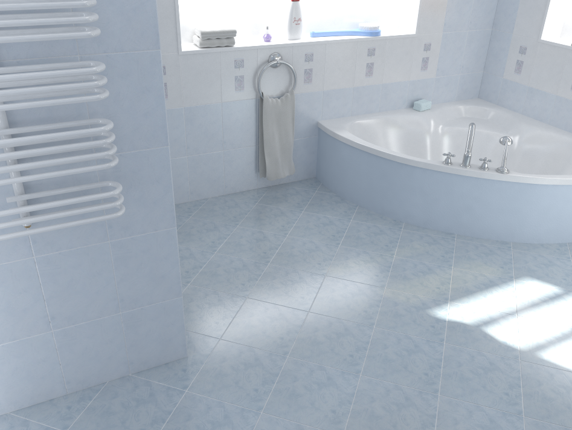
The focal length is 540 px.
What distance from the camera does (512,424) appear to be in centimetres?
210

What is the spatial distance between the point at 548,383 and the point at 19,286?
2.16m

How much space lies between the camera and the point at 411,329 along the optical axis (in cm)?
258

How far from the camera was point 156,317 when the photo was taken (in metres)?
2.21

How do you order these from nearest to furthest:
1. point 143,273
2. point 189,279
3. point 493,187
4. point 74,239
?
point 74,239, point 143,273, point 189,279, point 493,187

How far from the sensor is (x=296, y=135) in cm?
384

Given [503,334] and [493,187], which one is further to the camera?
[493,187]

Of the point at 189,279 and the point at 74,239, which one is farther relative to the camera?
the point at 189,279

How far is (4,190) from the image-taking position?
172 cm

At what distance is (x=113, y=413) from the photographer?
2104mm

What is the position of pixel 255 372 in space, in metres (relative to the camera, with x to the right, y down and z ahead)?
(-0.13, 0.68, 2.32)

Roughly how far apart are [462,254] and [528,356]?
0.85m

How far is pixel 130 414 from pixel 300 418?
67cm

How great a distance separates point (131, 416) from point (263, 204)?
1.86 m

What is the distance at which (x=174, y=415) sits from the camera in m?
2.10

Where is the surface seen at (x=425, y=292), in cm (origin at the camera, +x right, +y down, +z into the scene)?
(74, 41, 285)

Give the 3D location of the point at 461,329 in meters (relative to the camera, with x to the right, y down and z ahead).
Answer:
(0.85, 0.55, 2.59)

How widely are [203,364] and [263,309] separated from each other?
1.51ft

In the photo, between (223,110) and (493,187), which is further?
(223,110)

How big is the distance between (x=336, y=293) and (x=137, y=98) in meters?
1.51

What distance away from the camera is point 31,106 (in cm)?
152

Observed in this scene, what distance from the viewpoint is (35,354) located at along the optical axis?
2.04m

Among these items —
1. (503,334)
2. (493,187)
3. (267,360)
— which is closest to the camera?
(267,360)
